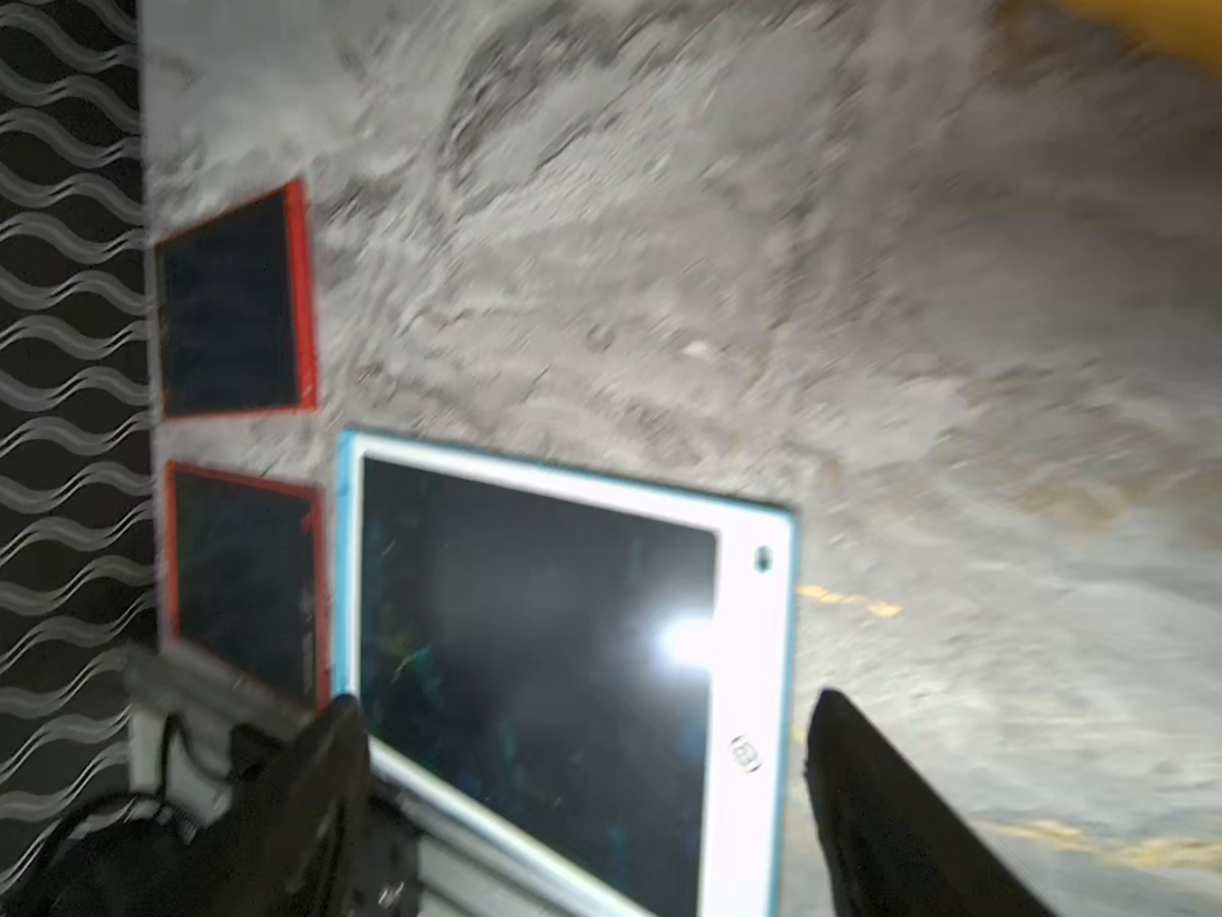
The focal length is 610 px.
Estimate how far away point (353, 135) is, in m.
0.38
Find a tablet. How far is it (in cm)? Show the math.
Position in the image: (566, 612)
Opposite edges: (544, 877), (570, 471)
Span in the image = sqrt((570 - 544)^2 + (877 - 471)^2) = 407 px
Real span ≈ 18.9 cm
Depth = focal length * real span / span in the image = 610 * 18.9 / 407 = 28.3 cm
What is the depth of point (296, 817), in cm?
7.0
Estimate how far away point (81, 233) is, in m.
0.55
